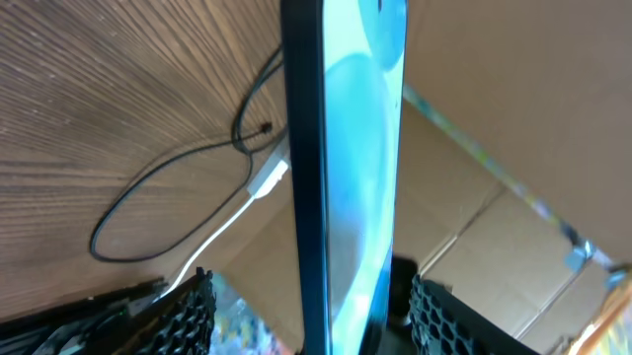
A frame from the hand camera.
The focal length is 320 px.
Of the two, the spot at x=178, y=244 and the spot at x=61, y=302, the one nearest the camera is the spot at x=61, y=302.
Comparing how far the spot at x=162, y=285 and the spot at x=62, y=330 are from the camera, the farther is the spot at x=162, y=285.
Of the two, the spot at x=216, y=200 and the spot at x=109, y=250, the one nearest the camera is the spot at x=109, y=250.
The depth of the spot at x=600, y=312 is 894 mm.
